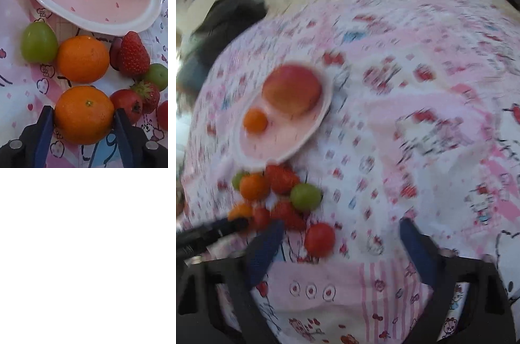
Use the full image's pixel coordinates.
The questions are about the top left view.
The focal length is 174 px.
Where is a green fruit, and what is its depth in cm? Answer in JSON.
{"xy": [39, 42], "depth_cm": 12.7}
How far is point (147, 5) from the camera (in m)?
0.197
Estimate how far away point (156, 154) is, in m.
0.066
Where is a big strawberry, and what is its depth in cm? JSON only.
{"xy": [131, 55], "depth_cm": 15.3}
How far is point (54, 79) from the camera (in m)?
0.148
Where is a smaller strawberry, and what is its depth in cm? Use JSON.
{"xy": [148, 94], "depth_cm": 14.6}
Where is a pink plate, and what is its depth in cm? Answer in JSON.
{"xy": [155, 11], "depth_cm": 19.1}
